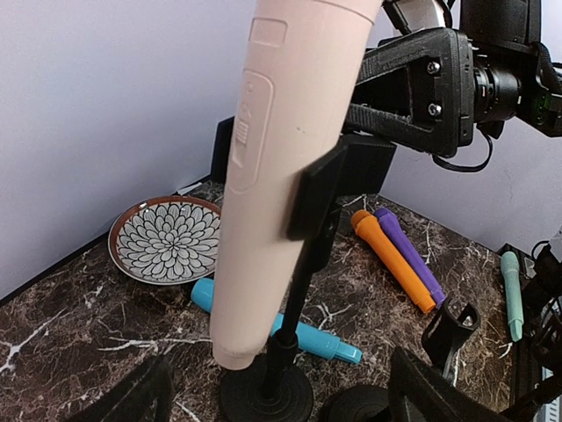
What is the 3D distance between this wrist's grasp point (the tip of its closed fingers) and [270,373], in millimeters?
190

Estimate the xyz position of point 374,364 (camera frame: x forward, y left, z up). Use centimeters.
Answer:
(35.3, -13.5, -20.3)

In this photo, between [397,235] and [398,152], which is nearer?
[397,235]

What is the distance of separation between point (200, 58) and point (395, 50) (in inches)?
19.56

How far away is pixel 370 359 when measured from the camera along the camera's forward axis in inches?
14.22

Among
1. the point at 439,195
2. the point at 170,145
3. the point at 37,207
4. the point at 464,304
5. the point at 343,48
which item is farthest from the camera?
the point at 439,195

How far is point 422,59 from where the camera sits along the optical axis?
0.393 ft

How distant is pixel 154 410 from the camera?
0.078 m

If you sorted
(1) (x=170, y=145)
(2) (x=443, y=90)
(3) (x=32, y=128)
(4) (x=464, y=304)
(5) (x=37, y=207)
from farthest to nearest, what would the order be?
(1) (x=170, y=145) > (4) (x=464, y=304) > (5) (x=37, y=207) > (3) (x=32, y=128) > (2) (x=443, y=90)

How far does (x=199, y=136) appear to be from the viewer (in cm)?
62.1

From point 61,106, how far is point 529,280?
0.949m

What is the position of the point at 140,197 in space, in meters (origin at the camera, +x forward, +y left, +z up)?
(0.543, 0.257, 0.029)

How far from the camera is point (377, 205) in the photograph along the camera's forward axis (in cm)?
67.3

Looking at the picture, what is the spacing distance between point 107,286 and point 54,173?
18.7 centimetres

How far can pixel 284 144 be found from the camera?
0.087 meters

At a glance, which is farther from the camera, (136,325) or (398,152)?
(398,152)

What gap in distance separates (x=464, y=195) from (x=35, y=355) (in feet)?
2.954

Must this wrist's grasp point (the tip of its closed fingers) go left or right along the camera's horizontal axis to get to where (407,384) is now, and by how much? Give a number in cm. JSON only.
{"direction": "right", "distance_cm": 3.9}

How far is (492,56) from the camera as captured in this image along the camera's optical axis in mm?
167

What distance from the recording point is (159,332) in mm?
351

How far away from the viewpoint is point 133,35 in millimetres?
375

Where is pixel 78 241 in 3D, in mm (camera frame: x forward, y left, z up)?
(450, 341, -50)

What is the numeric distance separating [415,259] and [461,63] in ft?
1.434

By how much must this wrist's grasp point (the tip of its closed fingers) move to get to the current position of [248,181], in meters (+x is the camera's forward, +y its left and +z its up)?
(0.003, 0.010, 0.064)

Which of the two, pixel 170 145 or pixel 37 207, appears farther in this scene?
pixel 170 145

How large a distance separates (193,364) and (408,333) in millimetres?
309

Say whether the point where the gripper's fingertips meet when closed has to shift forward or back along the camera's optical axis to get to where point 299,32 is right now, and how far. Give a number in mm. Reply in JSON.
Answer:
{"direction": "back", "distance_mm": 21}
